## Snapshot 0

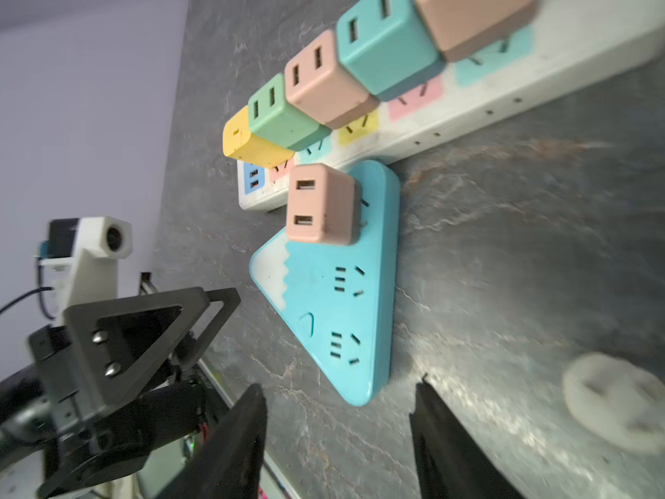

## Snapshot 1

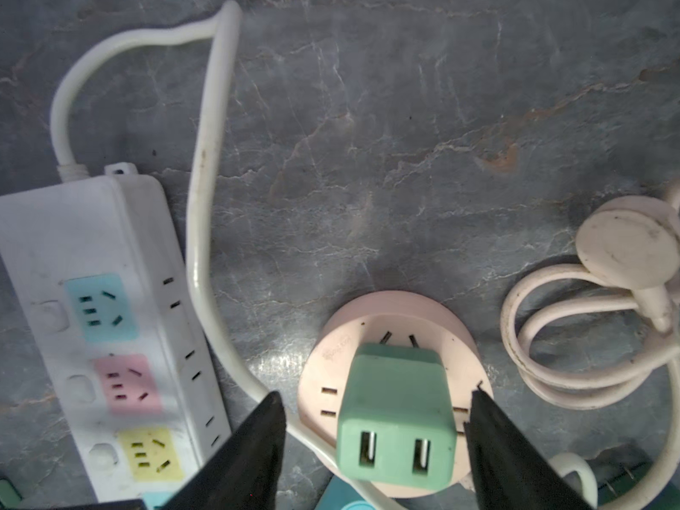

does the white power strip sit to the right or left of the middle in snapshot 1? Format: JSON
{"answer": "left"}

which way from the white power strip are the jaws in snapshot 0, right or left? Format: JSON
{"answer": "left"}

